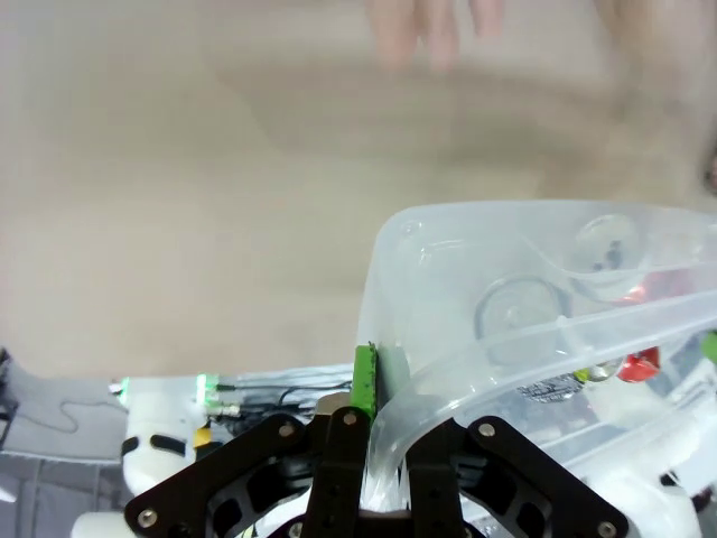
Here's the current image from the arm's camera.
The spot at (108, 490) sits 245.8 centimeters from the camera.
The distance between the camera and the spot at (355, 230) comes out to 36.6 centimeters.
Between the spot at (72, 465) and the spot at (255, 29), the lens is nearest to the spot at (255, 29).
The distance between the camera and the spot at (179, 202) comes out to 31.2 centimeters.
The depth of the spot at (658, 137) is 34.2 centimeters.
